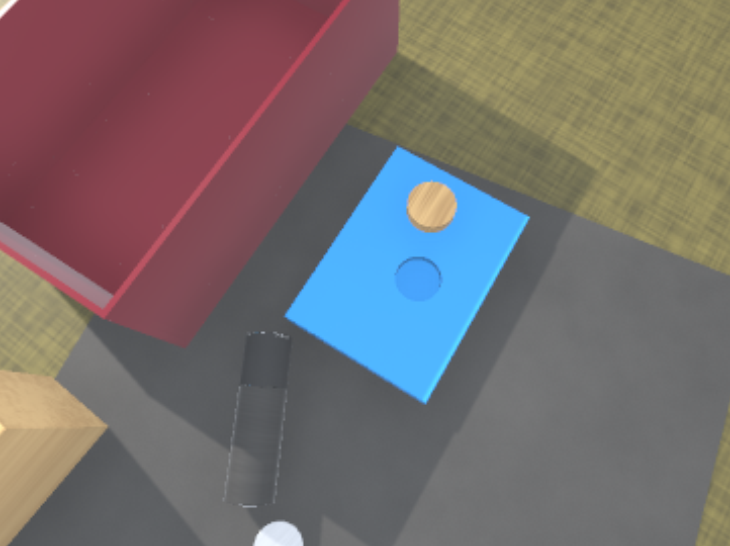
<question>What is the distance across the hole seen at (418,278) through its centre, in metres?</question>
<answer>0.022 m</answer>
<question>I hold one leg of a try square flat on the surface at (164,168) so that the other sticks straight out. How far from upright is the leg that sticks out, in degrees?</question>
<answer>0°</answer>
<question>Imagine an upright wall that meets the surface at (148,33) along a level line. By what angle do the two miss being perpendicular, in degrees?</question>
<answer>90°</answer>
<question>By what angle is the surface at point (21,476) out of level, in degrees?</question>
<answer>90°</answer>
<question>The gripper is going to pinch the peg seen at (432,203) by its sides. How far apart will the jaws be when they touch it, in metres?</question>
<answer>0.023 m</answer>
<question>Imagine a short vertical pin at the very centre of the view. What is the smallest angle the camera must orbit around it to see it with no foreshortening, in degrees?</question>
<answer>75°</answer>
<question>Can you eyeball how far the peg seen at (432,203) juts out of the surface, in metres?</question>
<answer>0.008 m</answer>
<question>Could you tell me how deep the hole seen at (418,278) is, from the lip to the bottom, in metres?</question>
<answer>0.005 m</answer>
